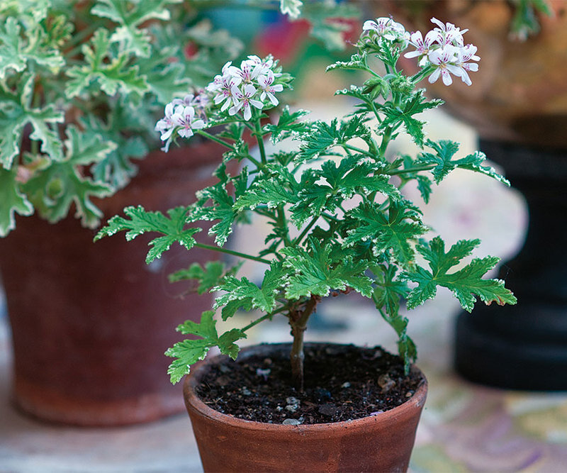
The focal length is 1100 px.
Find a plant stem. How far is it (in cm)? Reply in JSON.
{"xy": [298, 340], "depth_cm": 65.2}
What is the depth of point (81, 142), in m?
0.82
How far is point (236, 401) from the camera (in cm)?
62.4
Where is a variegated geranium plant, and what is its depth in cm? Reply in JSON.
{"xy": [321, 193], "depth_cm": 57.6}
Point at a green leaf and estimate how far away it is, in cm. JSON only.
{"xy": [458, 278], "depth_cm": 58.4}
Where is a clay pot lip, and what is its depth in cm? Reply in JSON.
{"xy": [302, 427], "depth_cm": 57.8}
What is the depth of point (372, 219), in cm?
58.3
